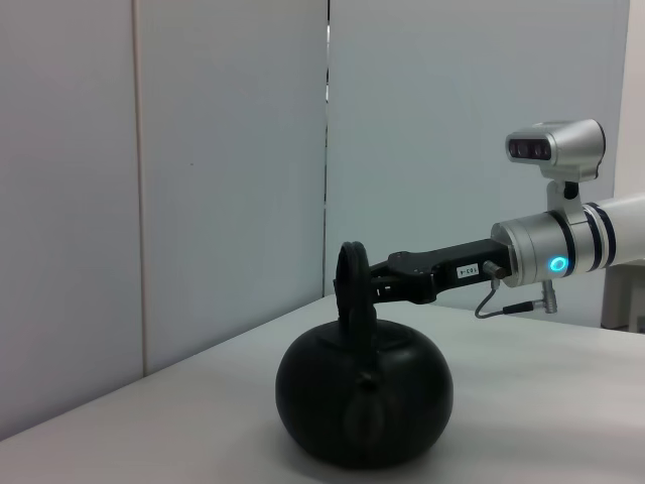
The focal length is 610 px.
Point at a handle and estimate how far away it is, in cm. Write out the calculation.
Position in the image: (352, 282)
Endpoints: (348, 242), (360, 348)
Size in pixels = sqrt((360 - 348)^2 + (348 - 242)^2) = 107 px
True size: about 7.5 cm
Distance from the camera = focal length * true size / size in pixels = 610 * 7.5 / 107 = 42.8 cm
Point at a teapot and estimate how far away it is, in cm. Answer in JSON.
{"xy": [365, 398], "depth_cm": 41.0}
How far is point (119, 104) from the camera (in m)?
0.56
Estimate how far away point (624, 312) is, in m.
1.99
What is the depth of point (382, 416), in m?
0.41
